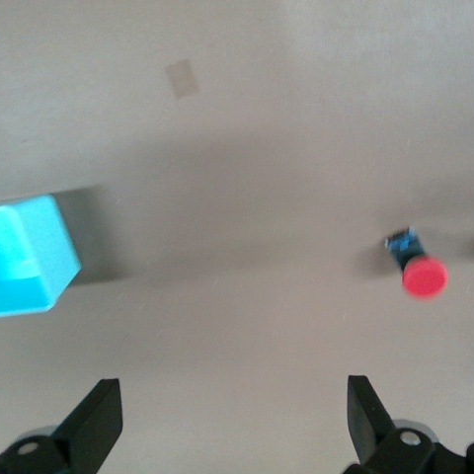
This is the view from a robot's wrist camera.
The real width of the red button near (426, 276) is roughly 1.4 in.
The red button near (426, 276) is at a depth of 12.9 in.
